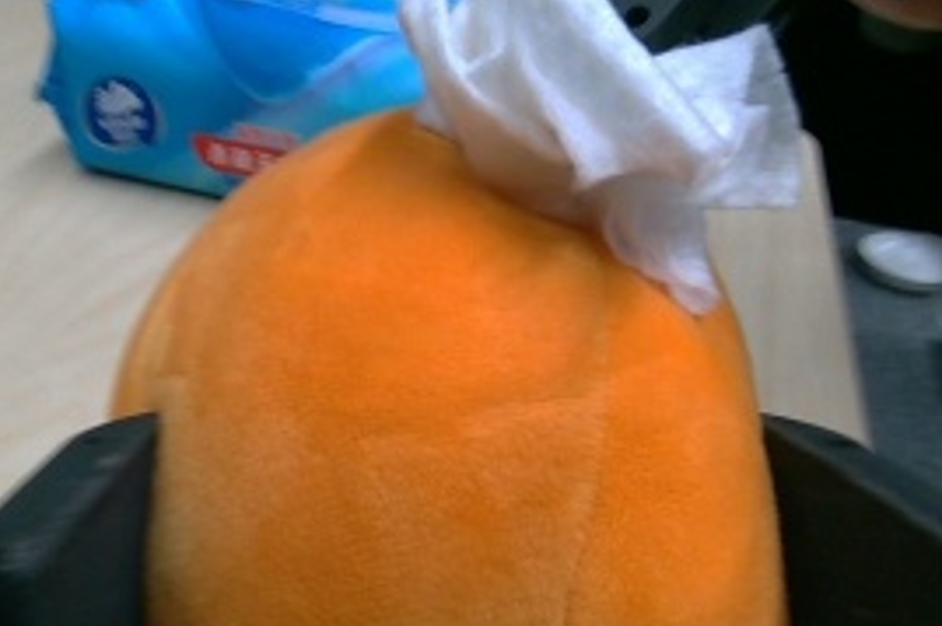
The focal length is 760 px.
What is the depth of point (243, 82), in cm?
27.6
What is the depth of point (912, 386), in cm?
122.0
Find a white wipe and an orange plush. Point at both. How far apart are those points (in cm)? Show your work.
White wipe: pixel (625, 134), depth ≈ 7.2 cm
Orange plush: pixel (471, 613), depth ≈ 6.8 cm
Offset across the image ≈ 4.7 cm
Depth offset = 7.2 − 6.8 = 0.4 cm
Straight-line distance = √(offset across the image² + depth offset²) = √(4.7² + 0.4²) = 4.7 cm
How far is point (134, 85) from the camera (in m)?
0.29
